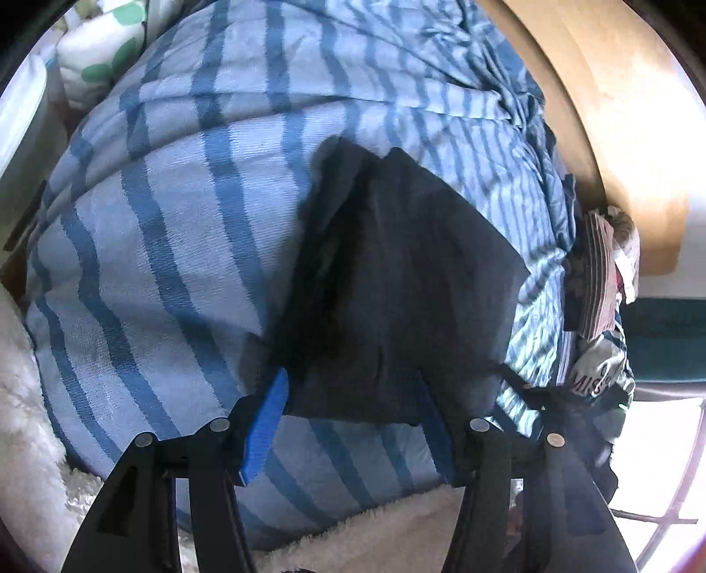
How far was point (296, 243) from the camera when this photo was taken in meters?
0.148

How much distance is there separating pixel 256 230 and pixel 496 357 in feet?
0.710

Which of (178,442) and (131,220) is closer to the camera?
(178,442)

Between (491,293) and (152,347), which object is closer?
(152,347)

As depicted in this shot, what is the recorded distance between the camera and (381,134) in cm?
17.7

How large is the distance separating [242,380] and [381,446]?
125 millimetres

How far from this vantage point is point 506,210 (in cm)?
29.7

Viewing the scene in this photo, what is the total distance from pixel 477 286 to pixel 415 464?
17.1cm

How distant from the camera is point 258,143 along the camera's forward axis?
0.124 metres

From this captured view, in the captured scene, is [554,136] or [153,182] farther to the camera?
[554,136]

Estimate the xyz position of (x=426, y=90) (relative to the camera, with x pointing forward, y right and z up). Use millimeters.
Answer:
(189, 70, 193)

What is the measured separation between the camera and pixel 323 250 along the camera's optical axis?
0.476 feet

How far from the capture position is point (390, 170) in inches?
6.09

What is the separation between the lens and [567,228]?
41.5 centimetres

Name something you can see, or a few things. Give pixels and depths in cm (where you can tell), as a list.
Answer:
- folded dark garment (397, 282): 15.9 cm
- tan headboard (618, 132)
- leaf-printed pillow (106, 49)
- blue-and-white striped blanket (168, 247): 10.9 cm
- white fluffy rug (375, 529): 16.6 cm

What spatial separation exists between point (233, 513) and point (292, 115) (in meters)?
0.178

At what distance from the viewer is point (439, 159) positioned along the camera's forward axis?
21.5 cm

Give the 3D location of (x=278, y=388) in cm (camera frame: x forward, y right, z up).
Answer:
(10.7, -3.0, -3.8)
